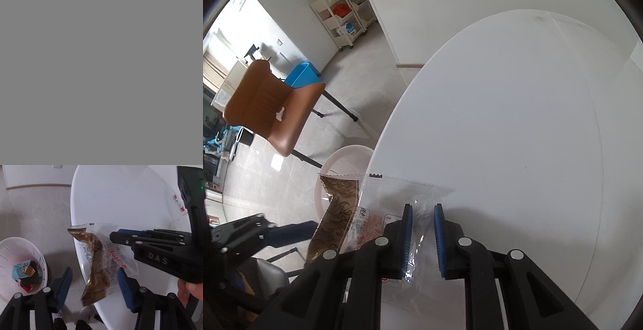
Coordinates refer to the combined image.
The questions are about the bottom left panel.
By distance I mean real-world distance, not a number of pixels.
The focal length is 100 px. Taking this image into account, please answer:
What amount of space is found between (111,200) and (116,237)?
4.51 inches

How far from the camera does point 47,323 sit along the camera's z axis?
1.68 inches

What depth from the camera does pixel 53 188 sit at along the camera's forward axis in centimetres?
101.0

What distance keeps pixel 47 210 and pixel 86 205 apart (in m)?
0.948

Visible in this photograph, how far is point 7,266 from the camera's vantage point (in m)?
0.338

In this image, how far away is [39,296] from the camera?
64 millimetres

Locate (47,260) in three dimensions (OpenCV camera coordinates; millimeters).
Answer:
(-456, 115, 791)

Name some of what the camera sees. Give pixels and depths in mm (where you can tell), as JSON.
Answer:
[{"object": "white table", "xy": [113, 191], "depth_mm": 230}, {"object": "bin", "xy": [4, 252]}]

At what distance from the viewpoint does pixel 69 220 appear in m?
0.986

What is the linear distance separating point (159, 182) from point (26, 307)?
831 millimetres

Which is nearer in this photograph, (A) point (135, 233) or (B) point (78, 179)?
(A) point (135, 233)

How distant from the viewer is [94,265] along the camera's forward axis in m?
0.120

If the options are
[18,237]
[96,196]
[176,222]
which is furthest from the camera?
[176,222]

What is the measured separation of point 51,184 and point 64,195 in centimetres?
24.5

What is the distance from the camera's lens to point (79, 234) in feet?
0.418

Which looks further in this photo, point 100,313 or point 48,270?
point 48,270

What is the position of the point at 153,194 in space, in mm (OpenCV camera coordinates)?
(231, -225, 364)

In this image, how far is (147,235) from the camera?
0.446 ft
